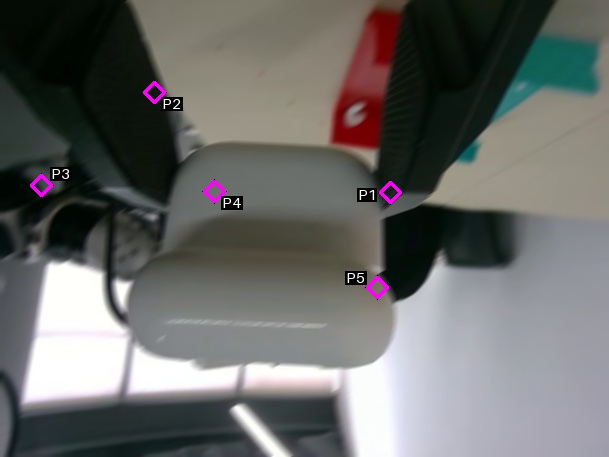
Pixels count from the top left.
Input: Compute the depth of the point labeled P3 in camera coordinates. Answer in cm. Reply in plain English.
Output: Depth: 32.6 centimeters.
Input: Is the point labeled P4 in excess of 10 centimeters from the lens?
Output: No.
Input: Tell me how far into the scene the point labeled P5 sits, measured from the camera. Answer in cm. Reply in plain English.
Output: Looks like 7.3 centimeters.
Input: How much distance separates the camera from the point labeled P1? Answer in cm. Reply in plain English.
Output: About 8.2 centimeters from the camera.
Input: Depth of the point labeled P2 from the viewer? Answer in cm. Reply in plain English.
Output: About 8.0 centimeters.
